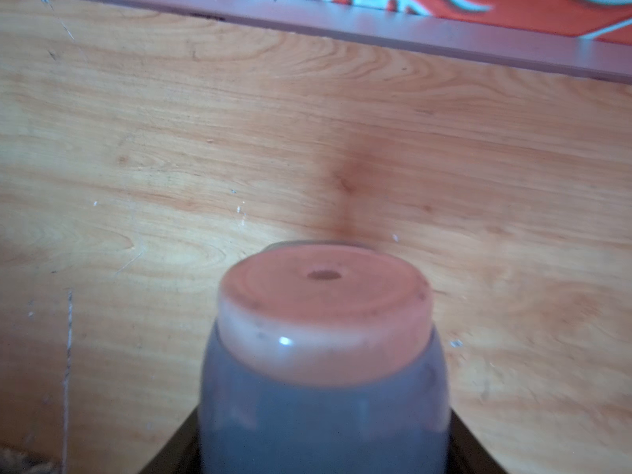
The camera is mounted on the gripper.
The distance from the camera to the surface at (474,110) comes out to 174 mm.
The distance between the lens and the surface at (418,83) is 177 mm.
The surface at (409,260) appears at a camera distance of 172 mm.
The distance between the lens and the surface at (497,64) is 176 mm.
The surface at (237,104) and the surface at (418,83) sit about 124 mm from each other.
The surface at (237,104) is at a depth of 182 mm.
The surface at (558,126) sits 171 mm from the camera.
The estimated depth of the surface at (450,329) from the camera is 169 mm.
